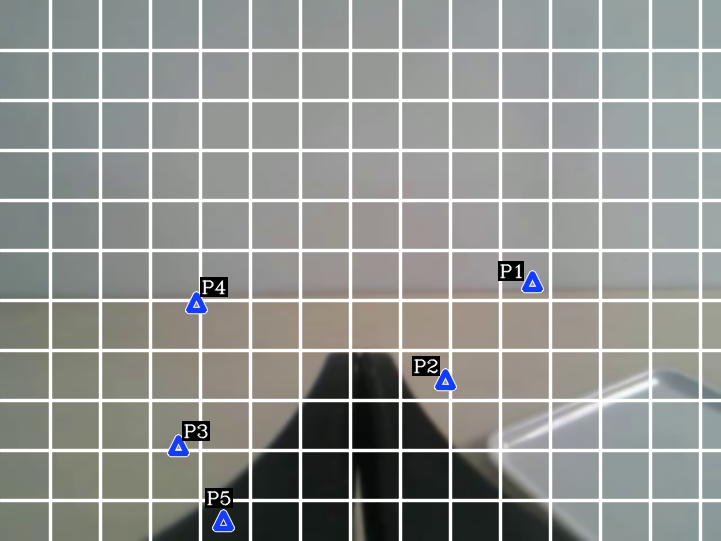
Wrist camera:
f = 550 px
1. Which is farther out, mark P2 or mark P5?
Mark P2
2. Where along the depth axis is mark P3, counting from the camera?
~44.4 centimetres
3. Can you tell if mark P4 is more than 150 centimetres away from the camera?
No
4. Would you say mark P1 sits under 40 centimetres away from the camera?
No
